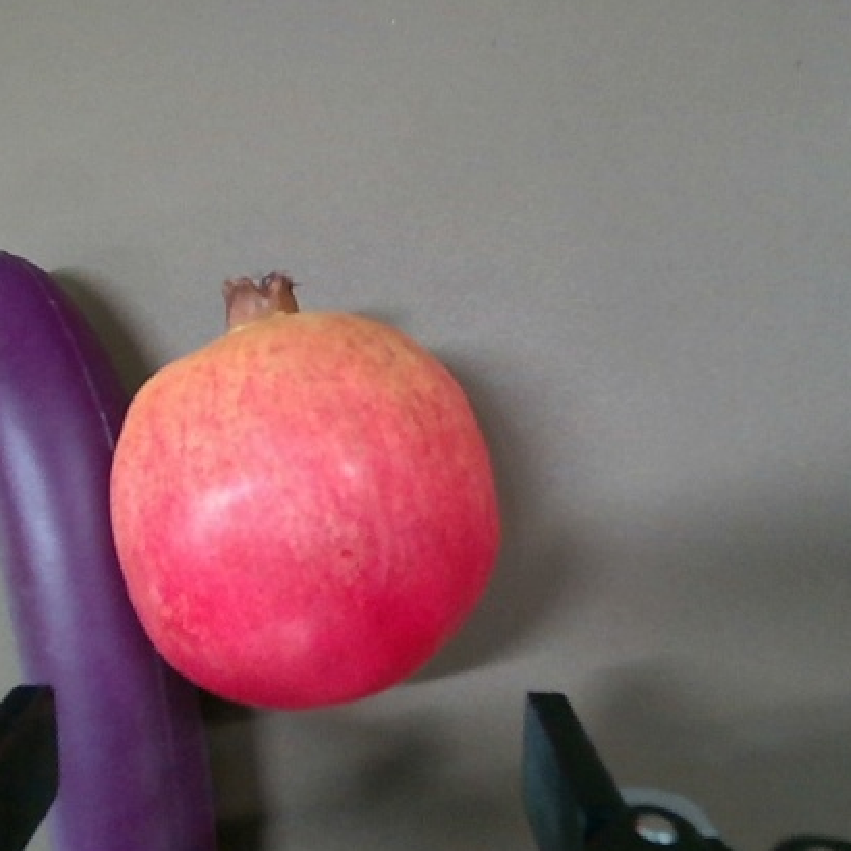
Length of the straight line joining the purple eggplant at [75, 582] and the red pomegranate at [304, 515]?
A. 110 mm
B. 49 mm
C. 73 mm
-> C
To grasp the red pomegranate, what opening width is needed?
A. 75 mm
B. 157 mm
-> A
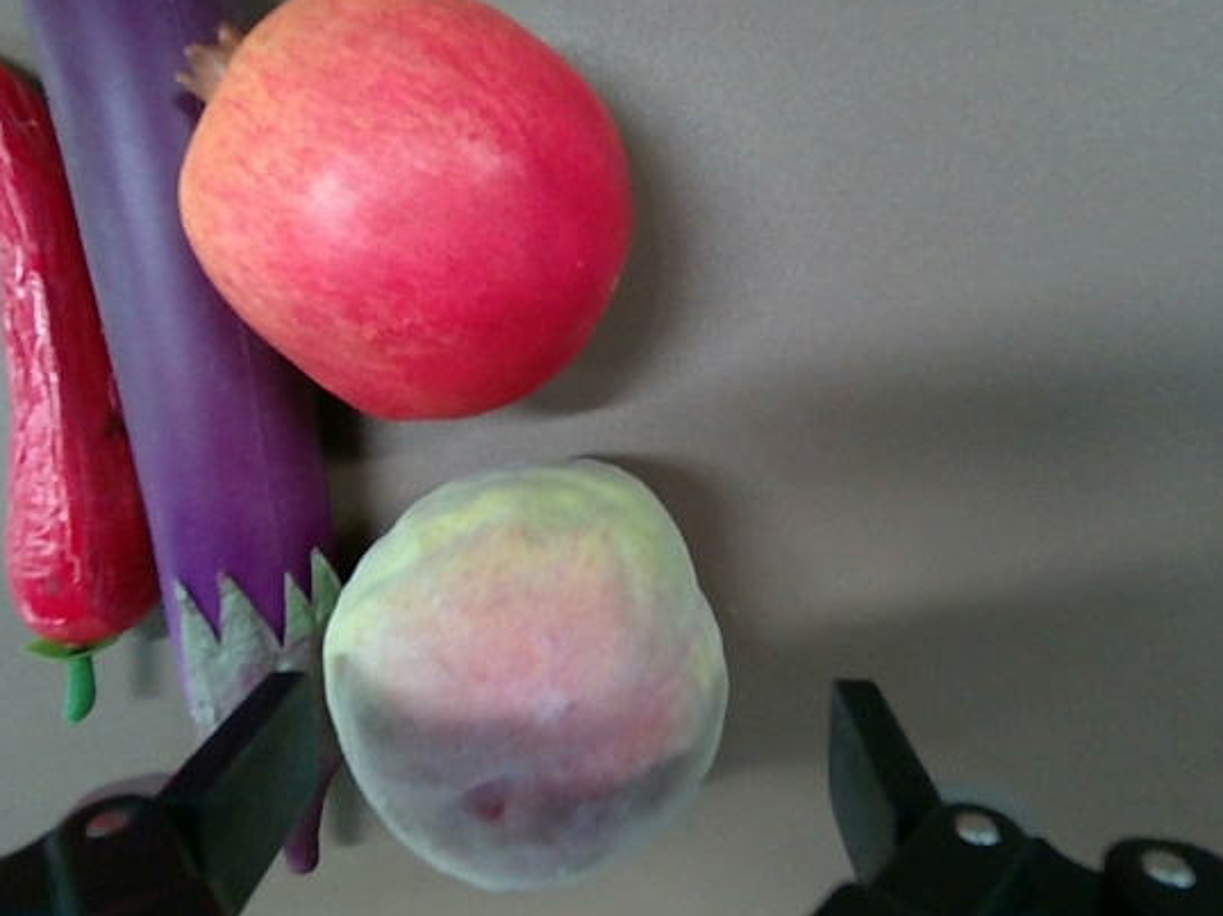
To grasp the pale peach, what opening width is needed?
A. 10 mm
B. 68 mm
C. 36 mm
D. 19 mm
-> B
